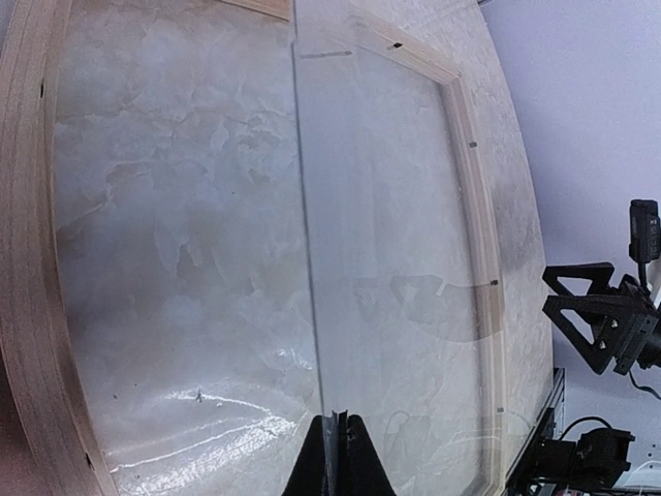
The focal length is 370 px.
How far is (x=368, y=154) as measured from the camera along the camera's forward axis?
235mm

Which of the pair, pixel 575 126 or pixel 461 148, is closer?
pixel 461 148

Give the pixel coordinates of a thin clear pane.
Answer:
(403, 258)

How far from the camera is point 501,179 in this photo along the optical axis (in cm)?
40.1

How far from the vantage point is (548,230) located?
0.56 meters

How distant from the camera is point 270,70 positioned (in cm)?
18.2

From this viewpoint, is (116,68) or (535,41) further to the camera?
(535,41)

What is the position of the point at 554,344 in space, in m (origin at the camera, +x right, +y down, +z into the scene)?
(0.423, 0.182, 0.589)

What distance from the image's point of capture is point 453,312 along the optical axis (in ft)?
0.94

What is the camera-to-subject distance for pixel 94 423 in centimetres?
10.7

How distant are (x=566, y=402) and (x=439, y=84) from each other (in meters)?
0.65

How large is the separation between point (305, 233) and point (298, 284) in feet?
0.09

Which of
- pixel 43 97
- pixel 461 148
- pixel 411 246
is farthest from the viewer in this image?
pixel 461 148

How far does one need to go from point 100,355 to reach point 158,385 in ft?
0.09

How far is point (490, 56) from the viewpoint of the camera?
0.46 m

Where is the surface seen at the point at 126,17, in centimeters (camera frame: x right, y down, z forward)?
(-9.5, -10.8, 12.7)

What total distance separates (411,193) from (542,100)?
1.488 ft

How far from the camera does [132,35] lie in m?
0.13
